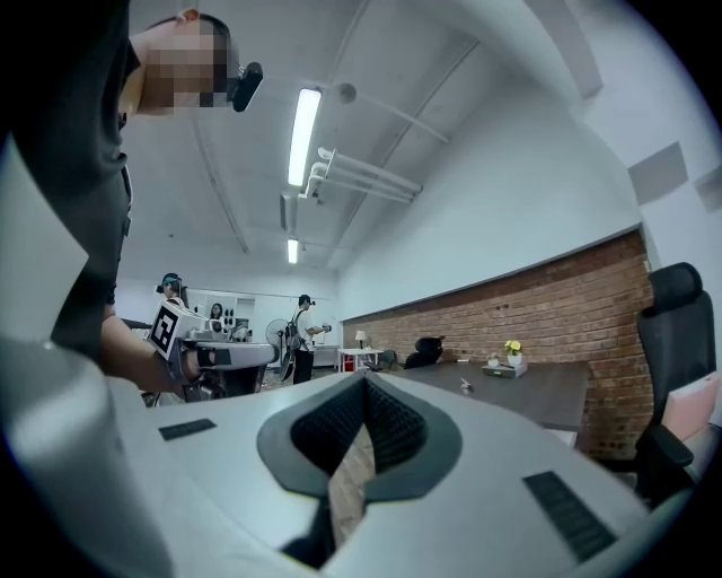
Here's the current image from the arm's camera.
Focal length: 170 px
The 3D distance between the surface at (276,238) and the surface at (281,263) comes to 1.07 m.
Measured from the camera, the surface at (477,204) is 1.19 m away.
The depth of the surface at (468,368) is 1.08 m.
